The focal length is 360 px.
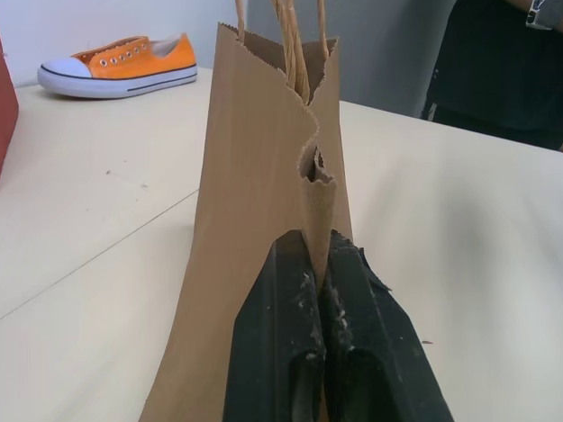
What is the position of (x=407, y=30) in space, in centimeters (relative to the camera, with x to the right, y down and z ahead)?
(34.7, -49.8, 97.1)

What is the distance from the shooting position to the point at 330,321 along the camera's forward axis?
63 mm

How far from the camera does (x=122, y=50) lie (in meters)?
0.535

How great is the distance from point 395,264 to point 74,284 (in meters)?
0.231

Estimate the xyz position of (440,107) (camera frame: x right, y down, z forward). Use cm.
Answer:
(42.4, -27.6, 94.1)

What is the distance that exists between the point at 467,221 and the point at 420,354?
334 mm

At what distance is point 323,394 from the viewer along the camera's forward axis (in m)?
0.063

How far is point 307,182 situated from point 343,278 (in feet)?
0.067

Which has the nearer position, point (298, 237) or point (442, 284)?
point (298, 237)

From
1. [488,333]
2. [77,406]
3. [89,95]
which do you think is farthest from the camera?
[89,95]

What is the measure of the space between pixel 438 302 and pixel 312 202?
0.220m

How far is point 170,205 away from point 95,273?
94mm

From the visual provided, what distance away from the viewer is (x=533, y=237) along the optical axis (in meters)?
0.338

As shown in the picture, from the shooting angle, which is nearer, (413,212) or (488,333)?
(488,333)

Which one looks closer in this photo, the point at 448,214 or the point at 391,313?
the point at 391,313

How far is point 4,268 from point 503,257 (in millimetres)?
383

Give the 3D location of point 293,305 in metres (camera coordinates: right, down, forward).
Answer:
(0.002, 0.016, 0.062)

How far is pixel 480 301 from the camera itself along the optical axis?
0.257 metres

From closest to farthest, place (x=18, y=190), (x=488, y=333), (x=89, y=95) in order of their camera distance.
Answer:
1. (x=488, y=333)
2. (x=18, y=190)
3. (x=89, y=95)

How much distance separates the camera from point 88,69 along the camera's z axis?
0.498 meters

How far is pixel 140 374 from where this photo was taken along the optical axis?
7.13 inches

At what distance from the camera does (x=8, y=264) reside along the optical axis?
0.235 meters

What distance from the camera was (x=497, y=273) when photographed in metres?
0.286
